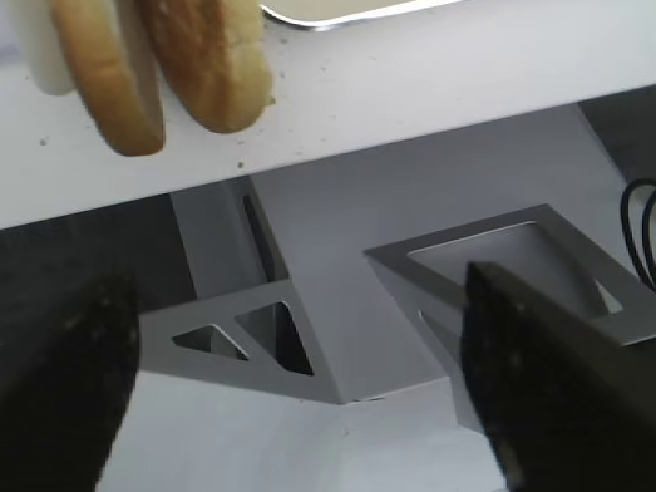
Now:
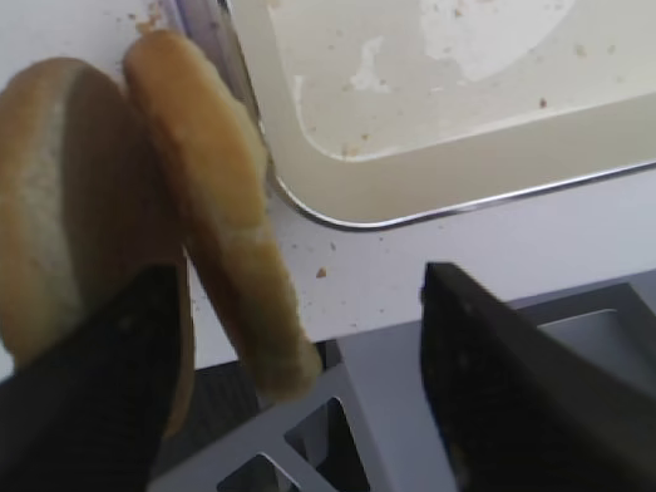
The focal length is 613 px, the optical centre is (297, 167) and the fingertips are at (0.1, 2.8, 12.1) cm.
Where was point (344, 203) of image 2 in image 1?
[295, 10]
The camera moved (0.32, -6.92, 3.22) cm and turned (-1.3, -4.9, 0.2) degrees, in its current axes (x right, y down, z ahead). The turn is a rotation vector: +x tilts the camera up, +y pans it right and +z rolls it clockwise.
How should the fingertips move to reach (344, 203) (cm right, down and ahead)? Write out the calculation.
In image 1: (295, 10)
Lens distortion: small
Corrected for the turn = (295, 10) rotated by (1.3, 4.9, -0.2) degrees = (347, -6)
Shift in y = -6 − 203 = -209 px
Pixels from centre = -6 − 167 = -173 px
Depth = (focal length × move down − pixels from centre × move ahead) / shift = (613 × (-6.92) − (-173) × 3.22) / (-209) = (-4241.96 − (-557.06)) / (-209) = -3684.9 / (-209) = 17.6 cm
Right of the camera = (x − centre x) × depth / focal length = (344 − 297) × 17.6 / 613 = 1.3 cm
Down from the camera = (y − centre y) × depth / focal length = (203 − 167) × 17.6 / 613 = 1.0 cm
From the fingertips = (right, down, depth) − fingertips = (1.3, 1.0, 17.6) − (0.1, 2.8, 12.1) = (1.2, -1.8, 5.5) cm
Between the fingers? no
